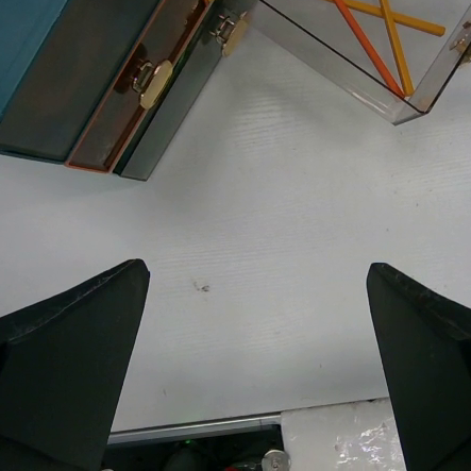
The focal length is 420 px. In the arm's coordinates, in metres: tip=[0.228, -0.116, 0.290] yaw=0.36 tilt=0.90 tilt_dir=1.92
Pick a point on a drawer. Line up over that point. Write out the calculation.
Drawer: at (451, 69)
Going straight down, the gripper lands at: (263, 242)
Error right in the image ≈ 0.139 m
Error up in the image ≈ 0.133 m
Image right, in the arm's axes = (cos(yaw), sin(yaw)) = (cos(0.36), sin(0.36)) = (0.936, 0.352)
Image up, in the arm's axes = (-sin(yaw), cos(yaw)) = (-0.352, 0.936)
Move = error right × image right + error up × image up = 0.139 × (0.936, 0.352) + 0.133 × (-0.352, 0.936) = (0.083, 0.173) m
Goal = tip + move = (0.228, -0.116) + (0.083, 0.173) = (0.311, 0.057) m
Length of the move = √(0.083² + 0.173²) = 0.192 m
Already lined up (within 0.02 m)? 0.192 ≥ 0.02, so no
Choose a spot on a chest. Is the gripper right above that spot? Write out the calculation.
Chest: at (0, 35)
Going straight down, the gripper lands at: (263, 242)
Error right in the image ≈ -0.122 m
Error up in the image ≈ 0.105 m
Image right, in the arm's axes = (cos(yaw), sin(yaw)) = (cos(0.36), sin(0.36)) = (0.936, 0.352)
Image up, in the arm's axes = (-sin(yaw), cos(yaw)) = (-0.352, 0.936)
Move = error right × image right + error up × image up = -0.122 × (0.936, 0.352) + 0.105 × (-0.352, 0.936) = (-0.151, 0.055) m
Goal = tip + move = (0.228, -0.116) + (-0.151, 0.055) = (0.077, -0.061) m
Length of the move = √((-0.151)² + 0.055²) = 0.161 m
Lined up (within 0.02 m)? 0.161 ≥ 0.02, so no
